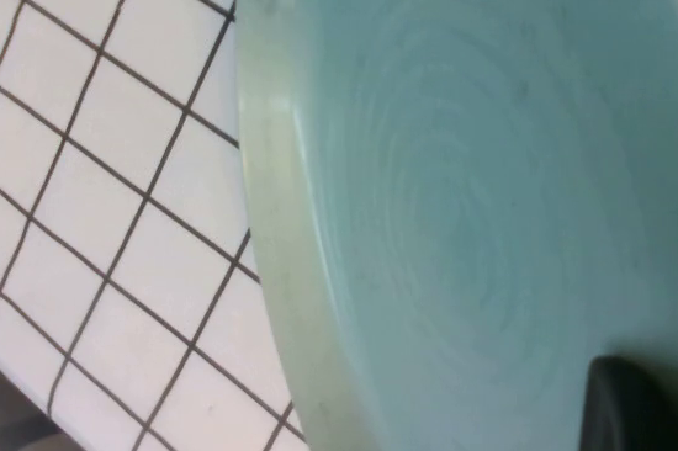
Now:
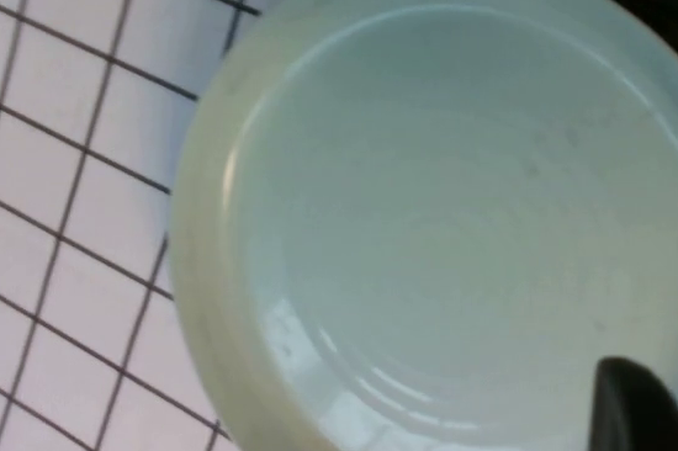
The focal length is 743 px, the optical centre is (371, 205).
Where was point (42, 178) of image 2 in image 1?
[156, 50]
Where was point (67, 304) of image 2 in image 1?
[168, 191]
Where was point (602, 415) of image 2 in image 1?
on the gripper
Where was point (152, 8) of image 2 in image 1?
out of view
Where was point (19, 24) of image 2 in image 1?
out of view
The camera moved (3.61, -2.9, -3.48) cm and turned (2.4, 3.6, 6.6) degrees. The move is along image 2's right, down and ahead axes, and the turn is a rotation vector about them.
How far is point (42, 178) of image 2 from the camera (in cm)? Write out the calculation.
Same point in image 1: (156, 50)
Lens distortion: small
Corrected for the turn = (156, 50) rotated by (-2.4, -3.6, -6.6) degrees = (91, 108)
Shift in y = 108 - 178 = -70 px
Pixels from centre = 108 - 205 = -97 px
Depth = (focal length * move down - pixels from centre * move ahead) / shift = (743 * (-2.9) - (-97) * (-3.48)) / (-70) = (-2154.7 - 337.56) / (-70) = -2492.26 / (-70) = 35.6 cm
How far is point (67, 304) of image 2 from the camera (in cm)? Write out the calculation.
Same point in image 1: (168, 191)
Lens distortion: small
Corrected for the turn = (168, 191) rotated by (-2.4, -3.6, -6.6) degrees = (118, 249)
Shift in y = 249 - 304 = -55 px
Pixels from centre = 249 - 205 = 44 px
Depth = (focal length * move down - pixels from centre * move ahead) / shift = (743 * (-2.9) - 44 * (-3.48)) / (-55) = (-2154.7 - (-153.12)) / (-55) = -2001.58 / (-55) = 36.4 cm
